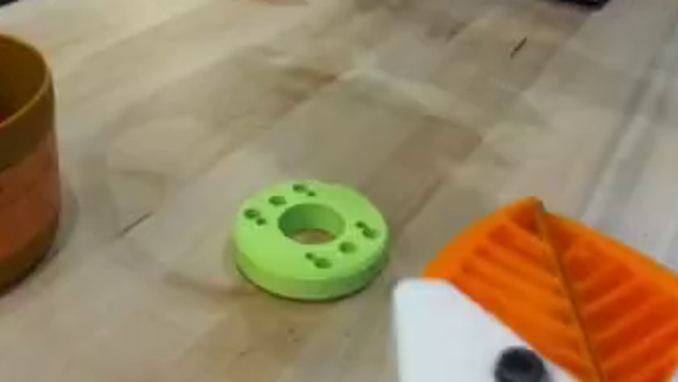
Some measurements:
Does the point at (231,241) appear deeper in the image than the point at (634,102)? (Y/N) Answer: N
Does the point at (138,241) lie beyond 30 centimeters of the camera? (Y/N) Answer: Y
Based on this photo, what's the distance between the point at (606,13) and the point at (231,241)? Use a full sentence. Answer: In the real scene, the point at (606,13) and the point at (231,241) are separated by 53 centimeters, point to point.
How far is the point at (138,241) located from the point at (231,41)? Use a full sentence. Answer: The direct distance between the point at (138,241) and the point at (231,41) works out to 28 centimeters.
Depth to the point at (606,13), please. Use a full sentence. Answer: Along the camera's viewing axis, the point at (606,13) is 77 centimeters out.
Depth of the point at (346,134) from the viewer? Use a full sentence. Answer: From the viewpoint of this photo, the point at (346,134) is 54 centimeters away.
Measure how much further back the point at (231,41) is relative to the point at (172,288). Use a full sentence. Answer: Measured from the camera, the point at (231,41) sits behind the point at (172,288) by 26 centimeters.
